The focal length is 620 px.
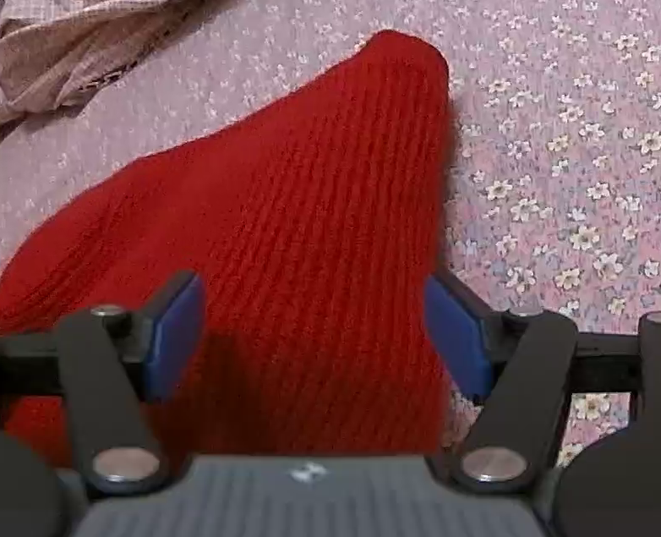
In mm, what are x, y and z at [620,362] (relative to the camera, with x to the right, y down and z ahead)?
(44, 16, 89)

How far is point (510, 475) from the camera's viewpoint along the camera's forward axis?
6.1cm

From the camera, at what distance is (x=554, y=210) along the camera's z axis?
247 mm

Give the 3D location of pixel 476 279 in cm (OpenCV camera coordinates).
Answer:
(5.9, 0.6, 25.2)

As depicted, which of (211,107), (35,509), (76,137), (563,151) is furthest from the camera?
(76,137)

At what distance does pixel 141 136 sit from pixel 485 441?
1.687ft

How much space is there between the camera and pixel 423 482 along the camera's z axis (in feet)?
0.199

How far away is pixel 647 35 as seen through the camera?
26.4 cm

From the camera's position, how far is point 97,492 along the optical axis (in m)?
0.059

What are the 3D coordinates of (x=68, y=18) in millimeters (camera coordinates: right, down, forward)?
(-286, -260, 599)

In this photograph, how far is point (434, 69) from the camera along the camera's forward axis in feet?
0.959

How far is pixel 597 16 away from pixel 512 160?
10.2 centimetres

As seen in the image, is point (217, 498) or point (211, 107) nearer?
point (217, 498)

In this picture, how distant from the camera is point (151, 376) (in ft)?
0.308

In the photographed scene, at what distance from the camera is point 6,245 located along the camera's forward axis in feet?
1.838

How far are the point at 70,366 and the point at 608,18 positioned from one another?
0.309 metres

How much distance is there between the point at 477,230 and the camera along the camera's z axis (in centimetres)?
26.6

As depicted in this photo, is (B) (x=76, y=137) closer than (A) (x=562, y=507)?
No

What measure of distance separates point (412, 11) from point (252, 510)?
398 mm

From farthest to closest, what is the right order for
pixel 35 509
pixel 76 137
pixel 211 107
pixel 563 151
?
1. pixel 76 137
2. pixel 211 107
3. pixel 563 151
4. pixel 35 509

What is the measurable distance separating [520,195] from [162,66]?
1.477 ft

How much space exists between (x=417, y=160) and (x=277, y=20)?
31.2 centimetres
